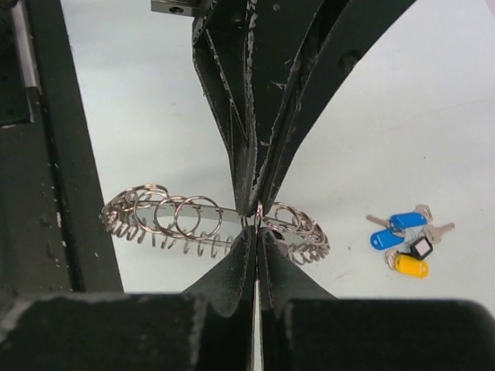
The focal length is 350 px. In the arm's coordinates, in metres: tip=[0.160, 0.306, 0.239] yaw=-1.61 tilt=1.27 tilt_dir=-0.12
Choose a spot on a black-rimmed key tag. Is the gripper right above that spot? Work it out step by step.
Black-rimmed key tag: at (422, 247)
Spot straight below the gripper: (203, 288)
Offset right in the image ≈ 0.260 m
Offset up in the image ≈ 0.054 m
Image right, in the arm's axes = (cos(yaw), sin(yaw)) = (cos(-1.61), sin(-1.61)) = (-0.039, -0.999)
Image up, in the arm's axes = (-sin(yaw), cos(yaw)) = (0.999, -0.039)
Move = offset right × image right + offset up × image up = 0.260 × (-0.039, -0.999) + 0.054 × (0.999, -0.039) = (0.044, -0.262) m
Goal = tip + move = (0.160, 0.306) + (0.044, -0.262) = (0.204, 0.044) m
Length of the move = √(0.044² + (-0.262)²) = 0.266 m
Lined up (within 0.02 m)? 0.266 ≥ 0.02, so no
